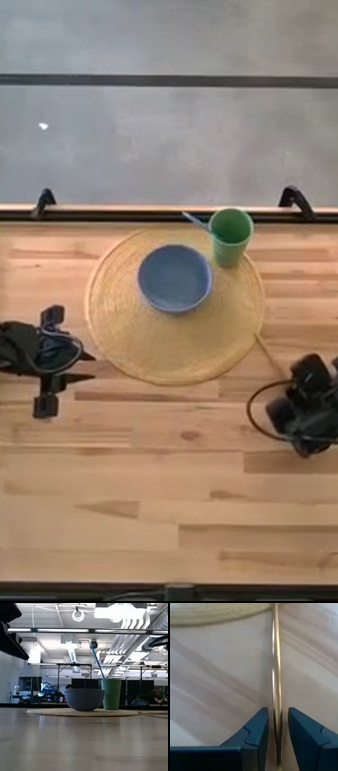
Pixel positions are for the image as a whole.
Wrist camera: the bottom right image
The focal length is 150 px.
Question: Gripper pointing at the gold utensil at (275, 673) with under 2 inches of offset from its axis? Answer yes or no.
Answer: Yes.

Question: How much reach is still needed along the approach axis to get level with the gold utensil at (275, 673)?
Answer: 2.8 centimeters.

